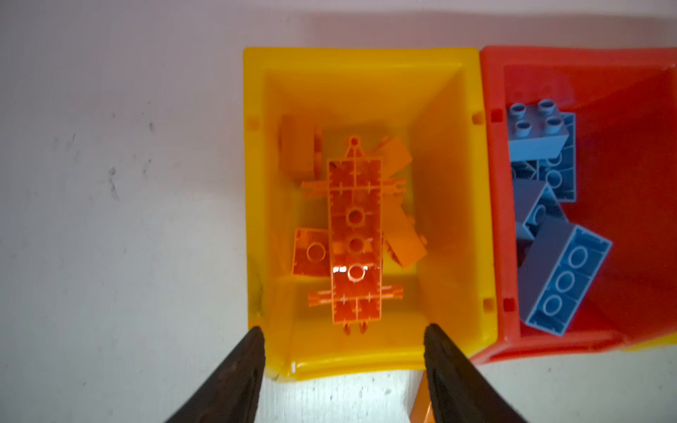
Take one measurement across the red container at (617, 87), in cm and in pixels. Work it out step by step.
True size ≈ 18.4 cm
Edges: (574, 352), (578, 49)
Apparent size = √((578 − 574)² + (352 − 49)²) = 303 px
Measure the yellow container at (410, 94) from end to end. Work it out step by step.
True size ≈ 17.3 cm
Edges: (366, 49), (373, 370)
Apparent size = √((373 − 366)² + (370 − 49)²) = 321 px
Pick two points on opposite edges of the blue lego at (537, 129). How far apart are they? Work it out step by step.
True size ≈ 3.5 cm
Edges: (535, 104), (540, 159)
Apparent size = √((540 − 535)² + (159 − 104)²) = 55 px
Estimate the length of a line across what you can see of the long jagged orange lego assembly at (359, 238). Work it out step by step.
True size ≈ 9.6 cm
Edges: (355, 322), (365, 154)
Apparent size = √((365 − 355)² + (322 − 154)²) = 168 px
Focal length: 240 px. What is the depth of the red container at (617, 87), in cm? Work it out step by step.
Distance from the camera = focal length × true size ÷ apparent size = 240 × 18.4 ÷ 303 = 14.6 cm
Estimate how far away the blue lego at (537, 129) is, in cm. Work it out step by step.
Distance from the camera = focal length × true size ÷ apparent size = 240 × 3.5 ÷ 55 = 15.3 cm
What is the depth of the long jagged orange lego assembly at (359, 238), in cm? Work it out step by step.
Distance from the camera = focal length × true size ÷ apparent size = 240 × 9.6 ÷ 168 = 13.7 cm
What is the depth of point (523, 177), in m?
0.179
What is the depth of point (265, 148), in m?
0.115
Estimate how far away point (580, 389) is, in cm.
20.4
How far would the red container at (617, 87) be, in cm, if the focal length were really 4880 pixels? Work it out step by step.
Distance from the camera = focal length × true size ÷ apparent size = 4880 × 18.4 ÷ 303 = 296.3 cm
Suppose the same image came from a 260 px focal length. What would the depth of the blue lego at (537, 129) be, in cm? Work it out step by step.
Distance from the camera = focal length × true size ÷ apparent size = 260 × 3.5 ÷ 55 = 16.5 cm
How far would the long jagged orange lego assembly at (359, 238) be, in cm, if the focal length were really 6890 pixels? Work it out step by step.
Distance from the camera = focal length × true size ÷ apparent size = 6890 × 9.6 ÷ 168 = 393.7 cm
